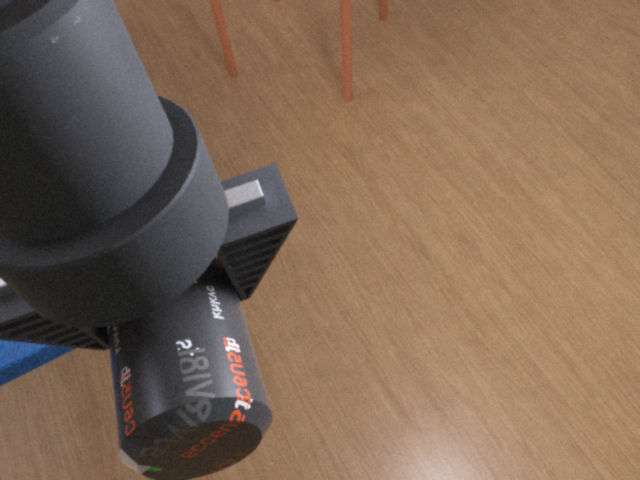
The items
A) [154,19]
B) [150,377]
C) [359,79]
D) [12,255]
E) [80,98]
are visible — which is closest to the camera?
[80,98]

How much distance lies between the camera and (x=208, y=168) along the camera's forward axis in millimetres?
201

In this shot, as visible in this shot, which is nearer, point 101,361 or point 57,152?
point 57,152

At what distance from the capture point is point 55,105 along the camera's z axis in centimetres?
14.4

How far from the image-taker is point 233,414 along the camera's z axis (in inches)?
8.38

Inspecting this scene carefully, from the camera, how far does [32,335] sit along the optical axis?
232 mm

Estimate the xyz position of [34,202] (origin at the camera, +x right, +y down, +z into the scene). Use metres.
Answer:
(-0.080, -0.010, 0.160)

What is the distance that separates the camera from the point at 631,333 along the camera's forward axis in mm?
1302

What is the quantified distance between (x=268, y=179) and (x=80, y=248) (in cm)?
8.8

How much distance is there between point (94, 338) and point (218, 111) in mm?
1563

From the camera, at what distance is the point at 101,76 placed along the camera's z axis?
0.152 m

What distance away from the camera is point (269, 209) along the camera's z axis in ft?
0.750

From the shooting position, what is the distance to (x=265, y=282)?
4.687 feet

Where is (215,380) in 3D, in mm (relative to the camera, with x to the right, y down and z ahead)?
(-39, 52, 214)

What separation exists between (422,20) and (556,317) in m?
1.078

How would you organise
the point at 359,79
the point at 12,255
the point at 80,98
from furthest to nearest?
the point at 359,79, the point at 12,255, the point at 80,98

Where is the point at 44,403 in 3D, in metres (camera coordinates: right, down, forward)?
(-0.628, 0.373, 1.307)

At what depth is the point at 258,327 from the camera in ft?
4.489

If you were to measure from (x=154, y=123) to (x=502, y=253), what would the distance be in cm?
134.9

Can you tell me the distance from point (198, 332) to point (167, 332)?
1.2 centimetres

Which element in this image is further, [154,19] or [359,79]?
[154,19]

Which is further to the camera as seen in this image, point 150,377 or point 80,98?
point 150,377

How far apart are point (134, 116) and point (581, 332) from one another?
4.394ft
